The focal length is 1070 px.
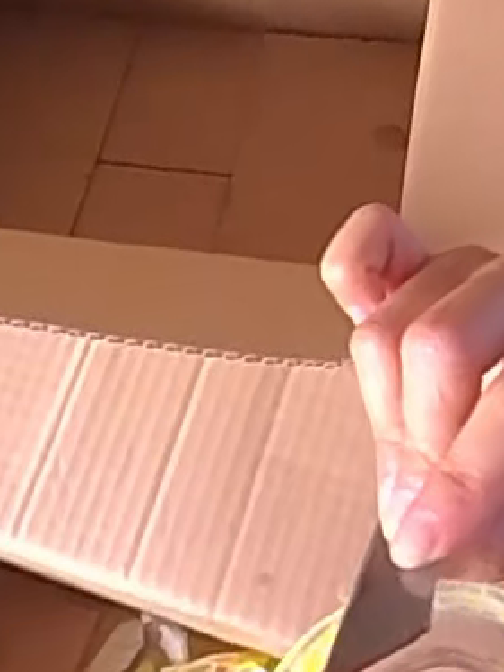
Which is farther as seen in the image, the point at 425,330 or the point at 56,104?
the point at 56,104

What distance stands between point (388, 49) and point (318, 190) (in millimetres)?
112

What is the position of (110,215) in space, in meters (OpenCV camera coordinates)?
(-0.091, -0.077, 0.688)

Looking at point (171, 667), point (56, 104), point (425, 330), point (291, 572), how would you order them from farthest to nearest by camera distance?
point (56, 104) > point (171, 667) > point (291, 572) > point (425, 330)

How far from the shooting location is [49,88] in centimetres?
75.6

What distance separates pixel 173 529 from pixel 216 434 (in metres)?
0.042

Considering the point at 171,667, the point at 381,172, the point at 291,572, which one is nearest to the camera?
the point at 291,572

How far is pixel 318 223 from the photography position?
2.187 ft

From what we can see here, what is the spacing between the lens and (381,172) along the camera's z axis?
67.1 centimetres

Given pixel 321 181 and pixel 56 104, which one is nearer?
pixel 321 181

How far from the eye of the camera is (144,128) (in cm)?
70.3

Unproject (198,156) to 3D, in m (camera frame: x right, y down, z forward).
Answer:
(-0.035, -0.116, 0.692)

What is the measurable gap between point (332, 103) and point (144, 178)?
0.133 m

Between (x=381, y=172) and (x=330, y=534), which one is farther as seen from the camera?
(x=381, y=172)

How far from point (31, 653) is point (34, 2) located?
1.354 ft

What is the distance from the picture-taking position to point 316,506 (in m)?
0.462

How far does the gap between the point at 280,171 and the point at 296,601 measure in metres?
0.312

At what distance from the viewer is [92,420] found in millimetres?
486

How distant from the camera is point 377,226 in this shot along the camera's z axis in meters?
0.253

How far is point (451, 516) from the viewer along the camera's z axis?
21.1 cm

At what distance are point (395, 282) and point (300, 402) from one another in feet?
0.711

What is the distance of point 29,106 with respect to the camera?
2.489 ft

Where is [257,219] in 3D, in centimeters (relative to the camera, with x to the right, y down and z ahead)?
(0.3, -7.4, 67.6)
